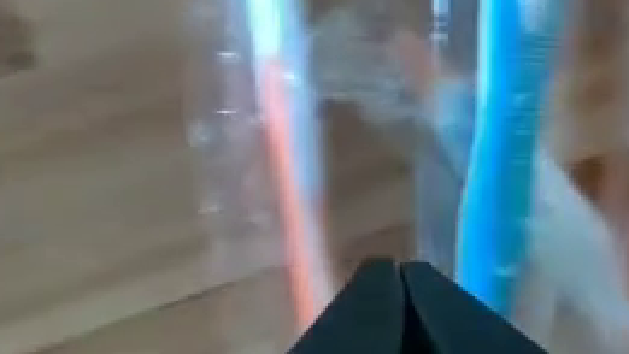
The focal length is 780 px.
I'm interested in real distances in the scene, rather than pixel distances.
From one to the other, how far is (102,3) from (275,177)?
3.9 centimetres

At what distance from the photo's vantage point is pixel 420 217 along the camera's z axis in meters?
0.13

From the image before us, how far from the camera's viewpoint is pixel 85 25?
0.392 feet

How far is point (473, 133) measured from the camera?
132 mm

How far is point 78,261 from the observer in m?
0.13

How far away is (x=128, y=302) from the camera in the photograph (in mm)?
131

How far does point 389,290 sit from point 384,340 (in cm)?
1.4

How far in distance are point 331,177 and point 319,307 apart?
0.075ft

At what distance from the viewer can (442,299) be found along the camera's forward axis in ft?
0.29

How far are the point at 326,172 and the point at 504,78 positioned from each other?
3.3cm

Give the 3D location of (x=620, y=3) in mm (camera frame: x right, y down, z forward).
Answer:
(51, -29, 128)

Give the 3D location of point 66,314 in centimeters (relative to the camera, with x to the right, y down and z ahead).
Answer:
(-4.1, 2.3, 12.9)

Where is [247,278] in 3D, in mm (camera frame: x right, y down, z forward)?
(-11, 17, 133)

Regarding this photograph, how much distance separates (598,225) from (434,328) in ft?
0.23

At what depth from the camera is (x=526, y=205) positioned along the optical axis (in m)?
0.14

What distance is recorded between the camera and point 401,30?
12.6 cm

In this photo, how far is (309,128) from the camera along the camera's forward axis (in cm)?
12.8
